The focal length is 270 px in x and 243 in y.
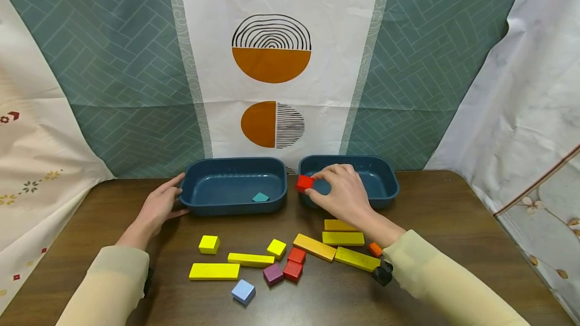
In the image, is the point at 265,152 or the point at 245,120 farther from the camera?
the point at 265,152

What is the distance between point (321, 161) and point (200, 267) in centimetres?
38.5

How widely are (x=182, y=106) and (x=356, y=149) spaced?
0.434m

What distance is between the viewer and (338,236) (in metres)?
0.586

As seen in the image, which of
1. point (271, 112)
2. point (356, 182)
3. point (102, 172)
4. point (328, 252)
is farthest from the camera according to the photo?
point (102, 172)

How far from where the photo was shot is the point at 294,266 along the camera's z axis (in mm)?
525

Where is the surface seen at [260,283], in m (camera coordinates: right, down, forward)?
(-0.056, 0.255, 0.528)

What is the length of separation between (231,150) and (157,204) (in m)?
0.224

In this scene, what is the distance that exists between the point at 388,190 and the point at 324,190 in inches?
9.72

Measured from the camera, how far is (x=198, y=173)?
721 millimetres

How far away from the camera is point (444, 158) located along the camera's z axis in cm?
73.6

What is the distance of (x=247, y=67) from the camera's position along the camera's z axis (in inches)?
21.27

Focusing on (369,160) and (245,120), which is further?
(369,160)

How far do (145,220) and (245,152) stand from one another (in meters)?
0.284

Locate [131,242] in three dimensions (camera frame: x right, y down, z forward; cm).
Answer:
(-26.3, 14.7, 47.1)

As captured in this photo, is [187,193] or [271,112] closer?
[271,112]

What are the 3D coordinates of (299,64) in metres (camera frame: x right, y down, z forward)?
(0.019, -0.224, 0.541)

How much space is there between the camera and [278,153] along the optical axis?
711mm

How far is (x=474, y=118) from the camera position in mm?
653

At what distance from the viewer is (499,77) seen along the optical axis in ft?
1.920

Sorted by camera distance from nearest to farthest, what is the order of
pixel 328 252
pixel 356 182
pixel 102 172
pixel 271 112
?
1. pixel 356 182
2. pixel 328 252
3. pixel 271 112
4. pixel 102 172

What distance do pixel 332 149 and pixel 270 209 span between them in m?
0.236

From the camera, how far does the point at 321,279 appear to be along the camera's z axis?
531mm
